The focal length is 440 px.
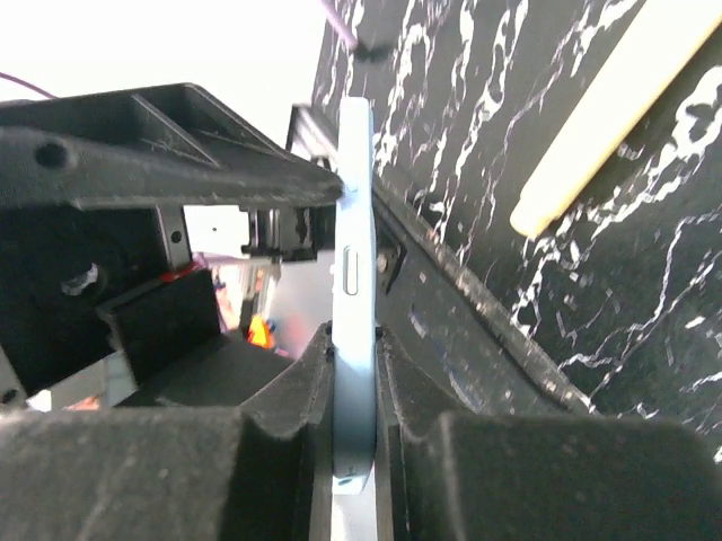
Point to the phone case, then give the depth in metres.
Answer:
(352, 225), 0.140 metres

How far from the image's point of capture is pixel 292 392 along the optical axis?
88 mm

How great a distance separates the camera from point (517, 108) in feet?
1.105

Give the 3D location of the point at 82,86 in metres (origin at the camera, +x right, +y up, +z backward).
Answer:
(-0.387, 0.262, -0.607)

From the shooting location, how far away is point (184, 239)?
0.655 ft

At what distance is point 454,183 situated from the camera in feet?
1.337

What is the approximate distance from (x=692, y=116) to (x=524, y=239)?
0.131m

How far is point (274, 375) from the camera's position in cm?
19.5

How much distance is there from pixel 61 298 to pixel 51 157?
0.067 meters

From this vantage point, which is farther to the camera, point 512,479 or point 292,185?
point 292,185

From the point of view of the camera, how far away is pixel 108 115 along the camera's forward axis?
0.145 meters

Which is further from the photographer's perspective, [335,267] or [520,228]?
[520,228]

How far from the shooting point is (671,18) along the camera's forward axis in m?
0.210

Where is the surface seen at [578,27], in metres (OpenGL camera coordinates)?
(0.143, 0.163, -0.288)

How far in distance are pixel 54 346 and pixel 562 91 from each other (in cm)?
32.6

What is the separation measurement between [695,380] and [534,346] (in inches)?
4.38

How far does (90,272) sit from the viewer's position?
170mm

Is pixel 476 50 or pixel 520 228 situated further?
pixel 476 50
